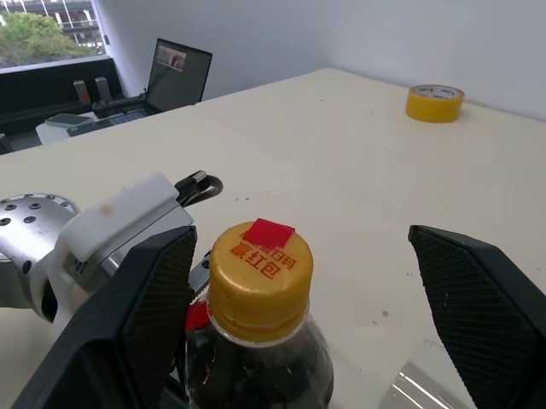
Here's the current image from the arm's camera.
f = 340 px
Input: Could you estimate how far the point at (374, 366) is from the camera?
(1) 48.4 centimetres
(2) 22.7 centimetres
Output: (2)
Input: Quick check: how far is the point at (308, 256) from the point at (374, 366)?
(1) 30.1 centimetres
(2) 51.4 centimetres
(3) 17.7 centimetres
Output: (3)
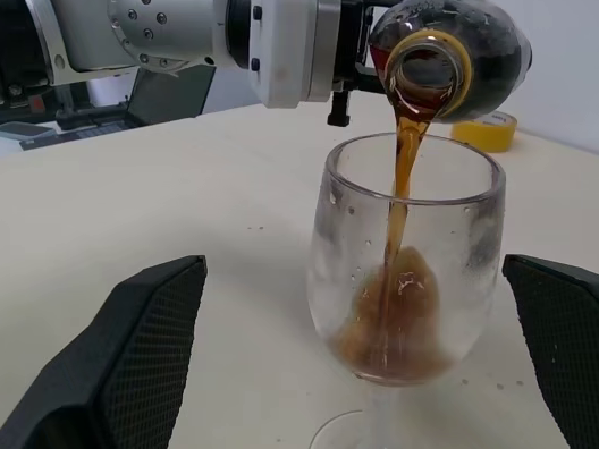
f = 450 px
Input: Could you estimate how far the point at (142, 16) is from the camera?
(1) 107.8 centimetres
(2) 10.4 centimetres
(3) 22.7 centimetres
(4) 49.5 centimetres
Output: (3)
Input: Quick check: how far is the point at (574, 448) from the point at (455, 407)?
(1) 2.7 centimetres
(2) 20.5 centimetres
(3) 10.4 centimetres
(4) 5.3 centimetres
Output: (2)
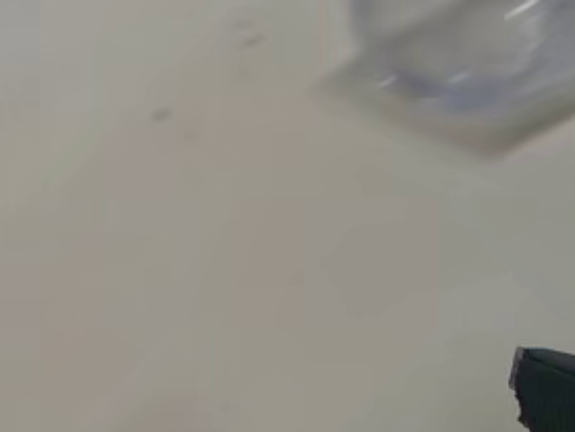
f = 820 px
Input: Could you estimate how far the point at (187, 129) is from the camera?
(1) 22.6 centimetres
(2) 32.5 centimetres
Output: (1)
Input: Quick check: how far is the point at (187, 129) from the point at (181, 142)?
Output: 0.6 centimetres.
